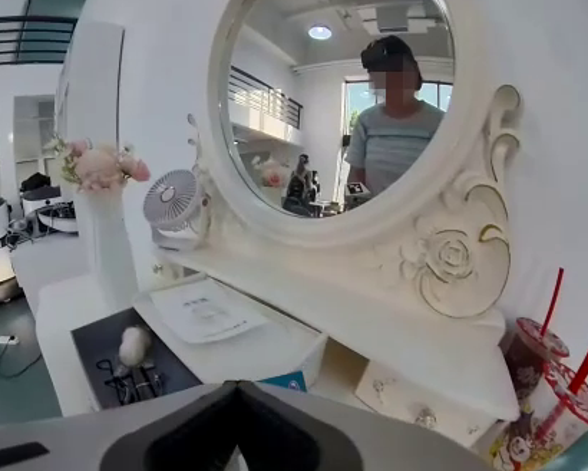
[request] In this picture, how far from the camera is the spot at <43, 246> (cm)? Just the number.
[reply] 62.3
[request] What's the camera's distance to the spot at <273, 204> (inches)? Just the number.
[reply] 17.1
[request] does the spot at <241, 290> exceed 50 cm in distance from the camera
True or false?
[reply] False.
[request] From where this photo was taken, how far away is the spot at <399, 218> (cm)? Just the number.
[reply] 30.2
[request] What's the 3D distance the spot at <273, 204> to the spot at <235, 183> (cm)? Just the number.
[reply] 9.8
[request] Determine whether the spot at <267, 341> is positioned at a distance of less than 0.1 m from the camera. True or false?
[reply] False.
